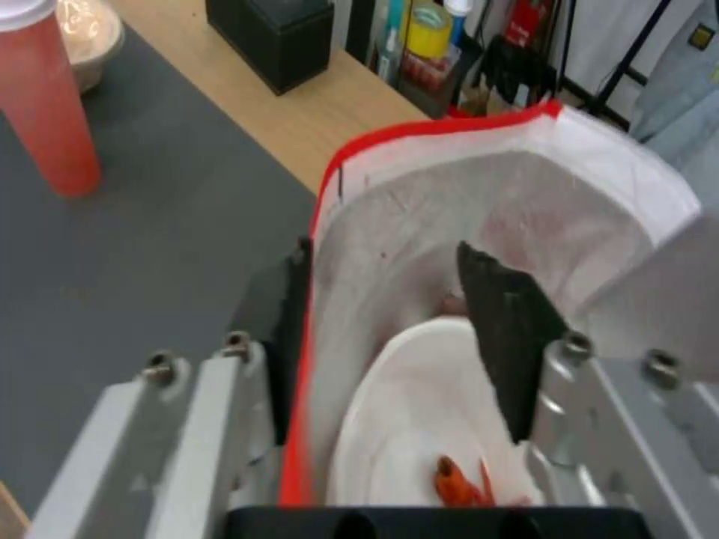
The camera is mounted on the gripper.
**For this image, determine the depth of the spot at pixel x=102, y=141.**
19.6 inches

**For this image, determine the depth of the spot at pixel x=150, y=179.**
19.3 inches

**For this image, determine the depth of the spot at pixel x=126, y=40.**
23.5 inches

